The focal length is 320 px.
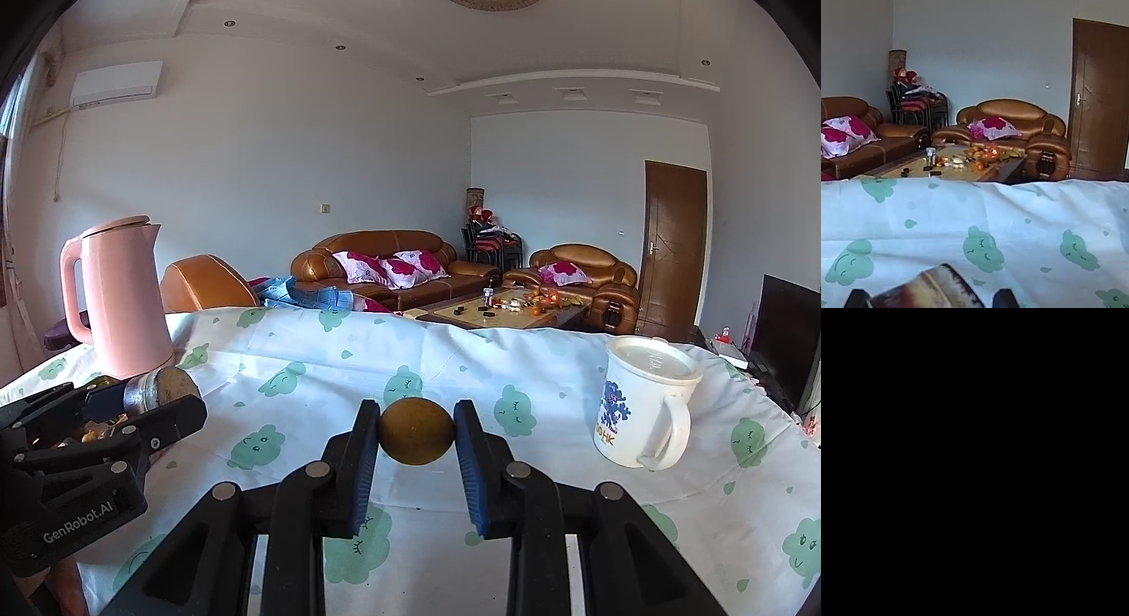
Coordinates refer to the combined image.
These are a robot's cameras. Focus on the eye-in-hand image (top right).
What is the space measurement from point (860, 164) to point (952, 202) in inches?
87.25

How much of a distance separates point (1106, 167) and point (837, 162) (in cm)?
345.7

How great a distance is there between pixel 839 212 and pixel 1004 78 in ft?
13.574

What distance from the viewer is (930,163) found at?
6.400ft

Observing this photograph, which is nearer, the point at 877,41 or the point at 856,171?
the point at 856,171

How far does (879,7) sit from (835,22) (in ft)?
3.448

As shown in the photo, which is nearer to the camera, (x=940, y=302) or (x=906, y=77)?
(x=940, y=302)

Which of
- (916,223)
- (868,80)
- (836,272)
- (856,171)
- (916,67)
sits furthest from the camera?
(916,67)

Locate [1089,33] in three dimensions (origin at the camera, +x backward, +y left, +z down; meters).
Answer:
(-3.944, -1.576, -1.698)

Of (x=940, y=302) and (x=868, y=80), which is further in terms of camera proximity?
(x=868, y=80)

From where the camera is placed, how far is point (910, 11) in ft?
14.535

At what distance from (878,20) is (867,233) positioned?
177.23 inches

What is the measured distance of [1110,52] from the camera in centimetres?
391.7

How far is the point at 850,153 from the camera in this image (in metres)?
2.509

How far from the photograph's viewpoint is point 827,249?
30.1cm

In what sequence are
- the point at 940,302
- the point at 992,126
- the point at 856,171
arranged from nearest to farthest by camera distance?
the point at 940,302, the point at 856,171, the point at 992,126

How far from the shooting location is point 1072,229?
38.5cm

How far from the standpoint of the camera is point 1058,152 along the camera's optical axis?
3.316m

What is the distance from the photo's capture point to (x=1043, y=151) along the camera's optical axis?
10.927 ft

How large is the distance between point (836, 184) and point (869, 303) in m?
0.304

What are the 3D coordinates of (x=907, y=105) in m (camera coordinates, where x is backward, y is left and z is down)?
(-3.997, 0.853, -0.635)

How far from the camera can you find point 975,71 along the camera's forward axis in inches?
171.26

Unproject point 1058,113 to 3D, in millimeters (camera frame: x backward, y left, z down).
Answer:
(-4187, -1129, -579)
